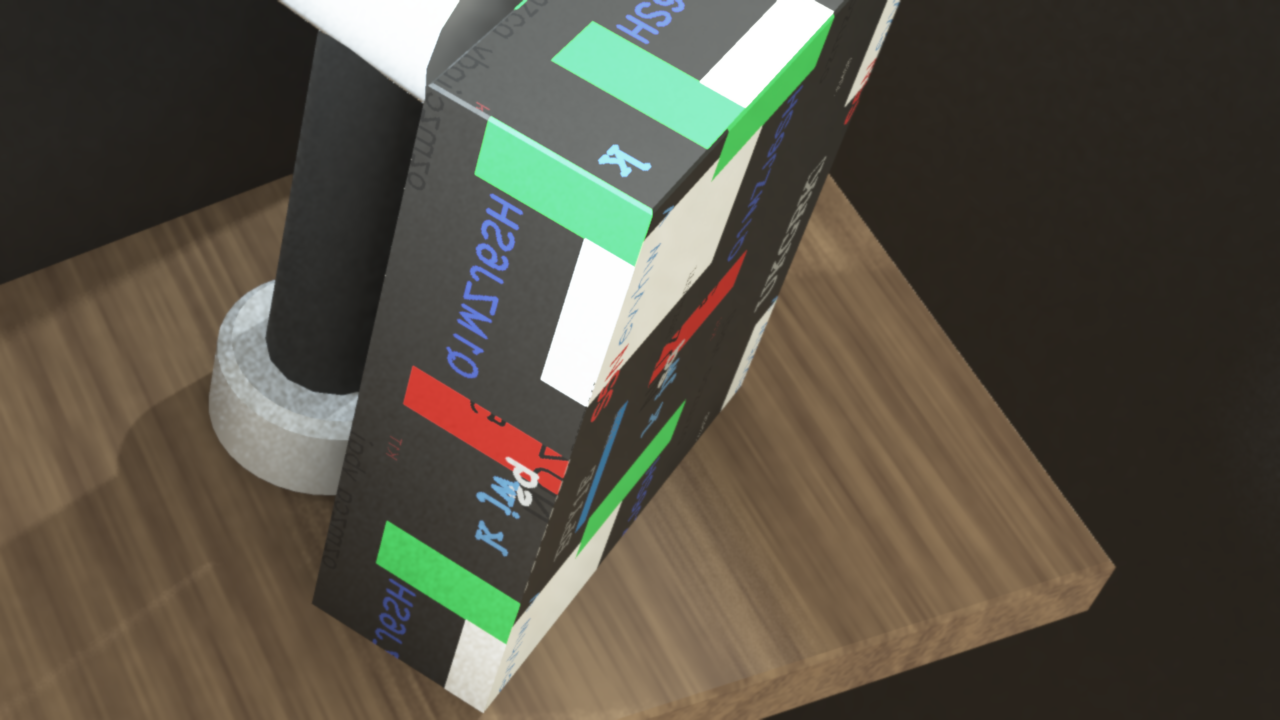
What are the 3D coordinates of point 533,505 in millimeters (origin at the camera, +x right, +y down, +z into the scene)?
(-28, 38, 590)

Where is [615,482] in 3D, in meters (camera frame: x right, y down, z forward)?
(-0.007, 0.036, 0.651)

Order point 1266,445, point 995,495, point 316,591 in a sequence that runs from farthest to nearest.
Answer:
point 1266,445 > point 995,495 > point 316,591

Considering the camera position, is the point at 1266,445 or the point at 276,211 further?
the point at 1266,445

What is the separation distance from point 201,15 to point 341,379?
12.4cm

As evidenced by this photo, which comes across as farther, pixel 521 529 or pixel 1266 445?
pixel 1266 445

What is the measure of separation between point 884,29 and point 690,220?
133 mm

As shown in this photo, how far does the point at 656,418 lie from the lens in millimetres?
655

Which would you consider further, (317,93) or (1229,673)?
(1229,673)

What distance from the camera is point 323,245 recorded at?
636 mm

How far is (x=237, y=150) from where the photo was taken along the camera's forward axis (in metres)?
0.76

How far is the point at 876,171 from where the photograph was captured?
1.40 meters

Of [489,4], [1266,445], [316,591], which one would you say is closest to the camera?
[489,4]

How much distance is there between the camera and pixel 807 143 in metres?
0.64

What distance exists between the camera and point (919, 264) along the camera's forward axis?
1383mm

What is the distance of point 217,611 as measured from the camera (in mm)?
660

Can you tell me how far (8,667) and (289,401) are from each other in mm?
113

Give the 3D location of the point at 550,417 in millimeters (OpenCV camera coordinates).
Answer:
(-23, 15, 566)

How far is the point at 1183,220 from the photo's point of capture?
117.2 cm

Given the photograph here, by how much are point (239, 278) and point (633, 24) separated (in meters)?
0.24

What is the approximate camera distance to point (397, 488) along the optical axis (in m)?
0.61

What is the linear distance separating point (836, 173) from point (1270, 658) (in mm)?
433

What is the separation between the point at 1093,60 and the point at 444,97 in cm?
75.3
